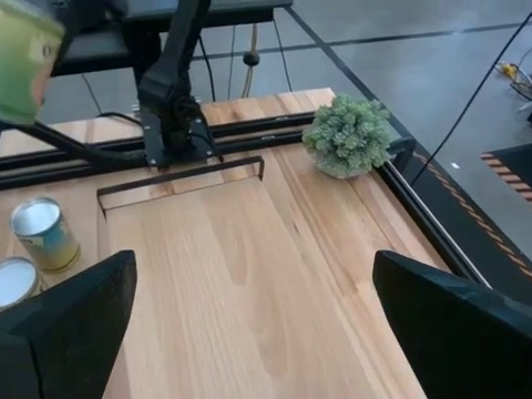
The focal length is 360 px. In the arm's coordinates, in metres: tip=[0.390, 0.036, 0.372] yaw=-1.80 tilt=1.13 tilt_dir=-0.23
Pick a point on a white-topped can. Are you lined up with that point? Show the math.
White-topped can: at (11, 282)
Spot straight below the gripper: below the picture
Offset right in the picture ~ -0.268 m
Offset up in the picture ~ 0.162 m
Picture right, in the arm's axes = (cos(yaw), sin(yaw)) = (cos(-1.80), sin(-1.80)) = (-0.227, -0.974)
Picture up, in the arm's axes = (-sin(yaw), cos(yaw)) = (0.974, -0.227)
Move = offset right * picture right + offset up * picture up = -0.268 * (-0.227, -0.974) + 0.162 * (0.974, -0.227) = (0.219, 0.224) m
Target = tip + move = (0.390, 0.036) + (0.219, 0.224) = (0.609, 0.260) m
Length of the move = sqrt(0.219**2 + 0.224**2) = 0.313 m
Lined up (within 0.02 m)? 0.313 >= 0.02, so no
